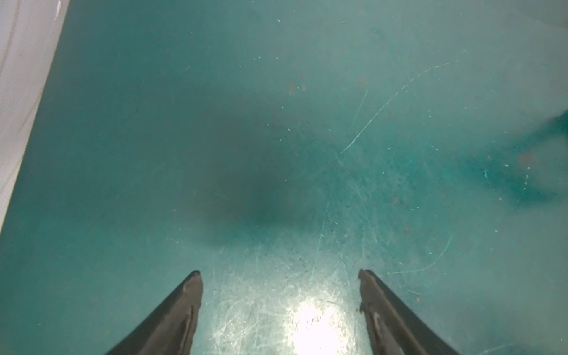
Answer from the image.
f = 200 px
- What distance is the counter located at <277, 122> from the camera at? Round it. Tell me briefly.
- Its depth is about 0.16 metres.
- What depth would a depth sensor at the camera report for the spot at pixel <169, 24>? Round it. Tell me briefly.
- 0.16 metres from the camera.
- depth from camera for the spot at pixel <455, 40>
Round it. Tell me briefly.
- 0.18 metres.
